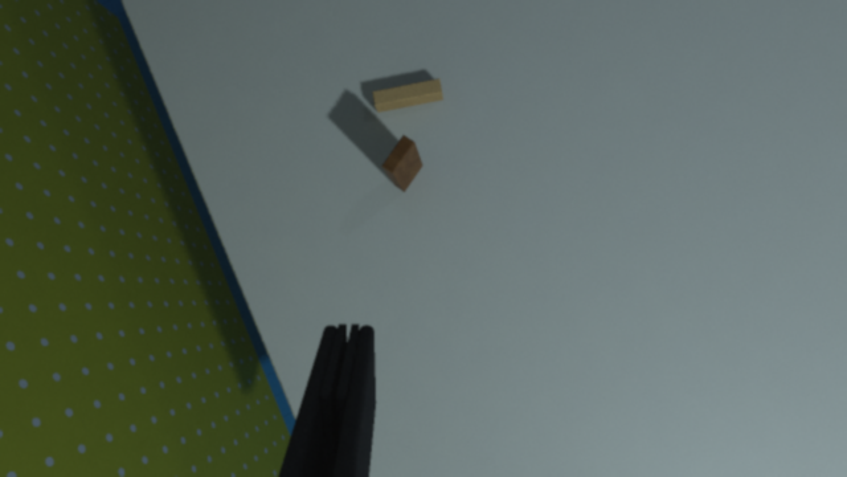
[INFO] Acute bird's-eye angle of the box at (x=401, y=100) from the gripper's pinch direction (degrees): 9
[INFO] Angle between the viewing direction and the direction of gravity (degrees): 8
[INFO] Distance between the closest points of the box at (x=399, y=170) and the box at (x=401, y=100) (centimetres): 5
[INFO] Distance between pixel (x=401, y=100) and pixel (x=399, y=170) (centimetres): 8
